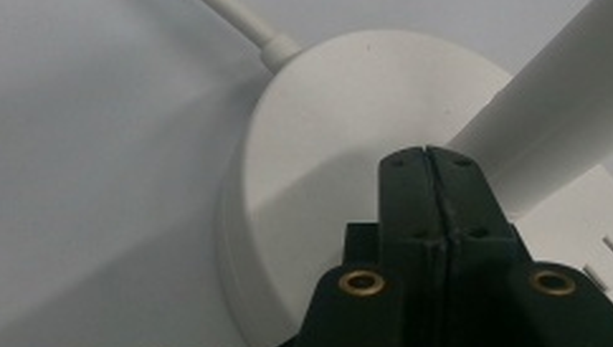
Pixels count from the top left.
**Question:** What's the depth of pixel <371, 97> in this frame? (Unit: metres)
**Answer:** 0.130 m.

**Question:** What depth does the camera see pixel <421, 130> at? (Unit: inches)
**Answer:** That's 5.1 in.

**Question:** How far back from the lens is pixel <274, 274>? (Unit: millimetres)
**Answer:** Looks like 103 mm.

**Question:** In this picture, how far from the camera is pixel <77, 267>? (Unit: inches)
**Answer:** 4.8 in or so.

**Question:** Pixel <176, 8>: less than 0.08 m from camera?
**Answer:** Nope

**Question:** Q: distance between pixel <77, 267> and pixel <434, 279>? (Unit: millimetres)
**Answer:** Roughly 81 mm in a straight line.

